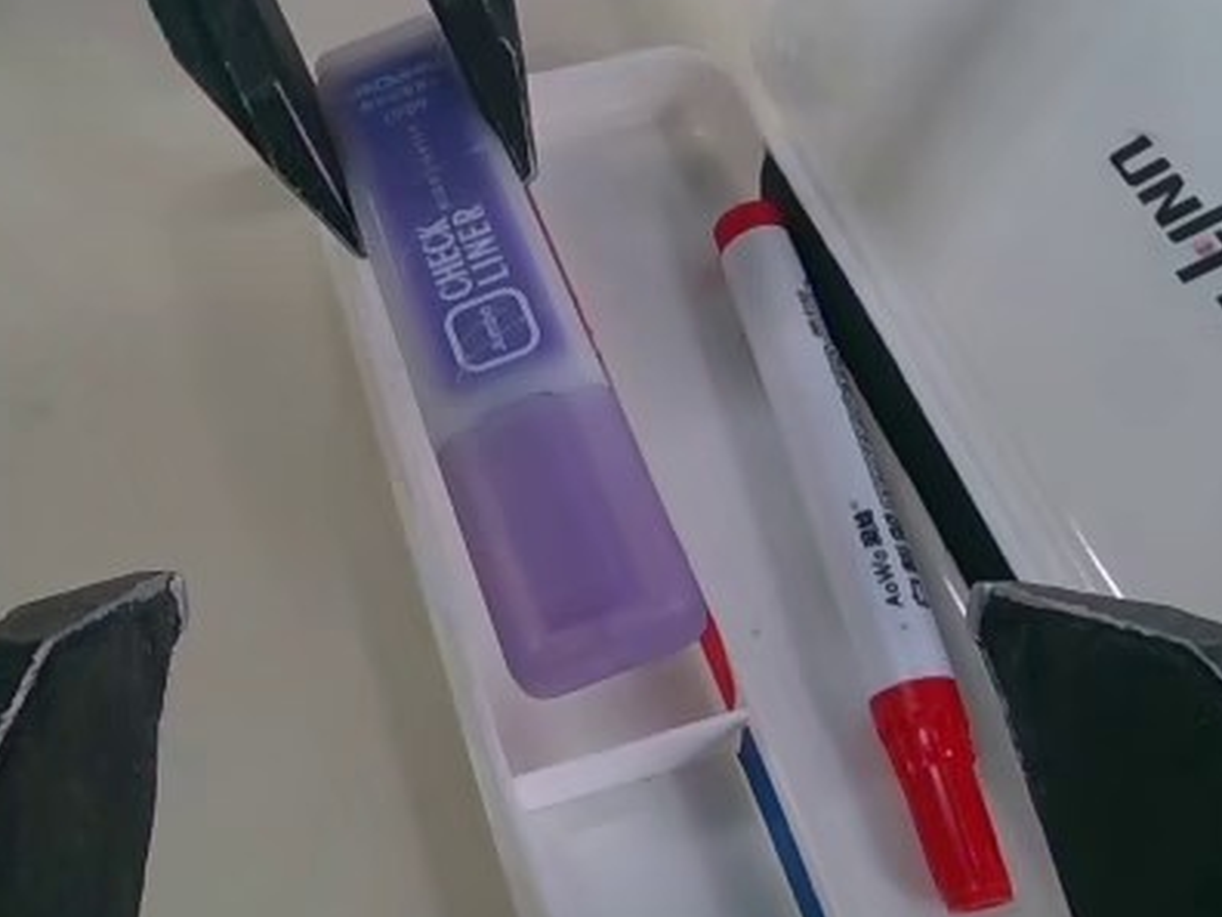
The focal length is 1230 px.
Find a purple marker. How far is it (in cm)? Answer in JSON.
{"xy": [575, 551], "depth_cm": 15.7}
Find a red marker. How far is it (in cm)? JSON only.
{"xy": [877, 582], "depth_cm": 19.3}
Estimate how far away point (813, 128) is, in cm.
23.6
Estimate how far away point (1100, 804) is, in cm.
8.5
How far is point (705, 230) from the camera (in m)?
0.239
